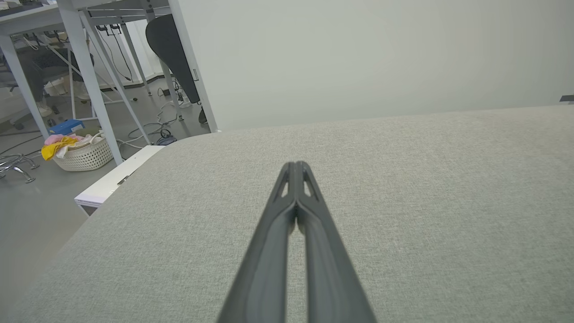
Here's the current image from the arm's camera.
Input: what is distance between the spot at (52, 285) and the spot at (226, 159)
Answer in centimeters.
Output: around 26.8 centimetres
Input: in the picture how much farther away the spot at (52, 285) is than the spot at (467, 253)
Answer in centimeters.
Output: around 3.3 centimetres
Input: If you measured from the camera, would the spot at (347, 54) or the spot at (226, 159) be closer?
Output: the spot at (226, 159)
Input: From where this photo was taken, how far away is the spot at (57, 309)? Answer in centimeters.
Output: around 21.0 centimetres
